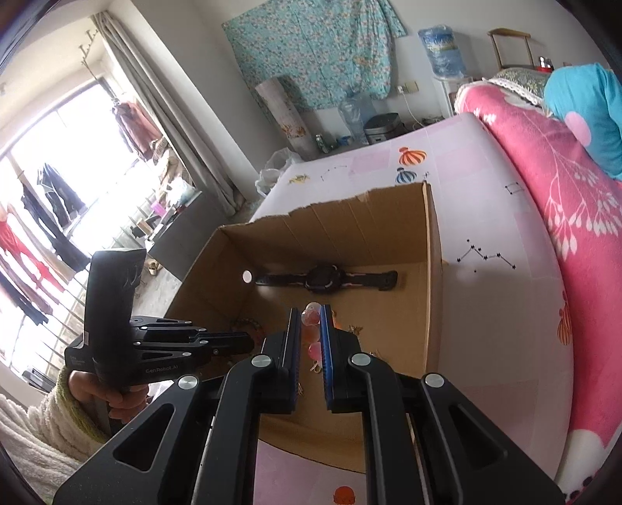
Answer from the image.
[request] Please give distance of the spot at pixel (403, 125) from the spot at pixel (400, 300). Report lengths in millimeters. Answer in a sentence.
[reply] I get 1603 mm.
[request] Give me the range from the camera to the spot at pixel (406, 163). Report lengths in millimeters. Tell me briefly.
[reply] Approximately 422 mm.
[request] Tell me how far it is between the spot at pixel (163, 166) and the spot at pixel (187, 85). Report lengths in millimeters. Tell me briefly.
[reply] roughly 733 mm
[request] in the picture how much farther away the spot at pixel (163, 166) is than the spot at pixel (403, 125)
Report lengths in millimeters. Tell me briefly.
[reply] Looks like 235 mm.
[request] Compute the norm of the vector from the spot at pixel (359, 205) to the spot at pixel (464, 203). Report lengths in millimeters. Answer in a sentence.
[reply] They're about 174 mm apart.
[request] Let me know the depth of the spot at pixel (187, 85). Report lengths in millimeters. Tell me briefly.
[reply] Approximately 1175 mm.
[request] please estimate depth for the spot at pixel (464, 203)
Report lengths in millimeters. Tell me briefly.
[reply] Approximately 277 mm.
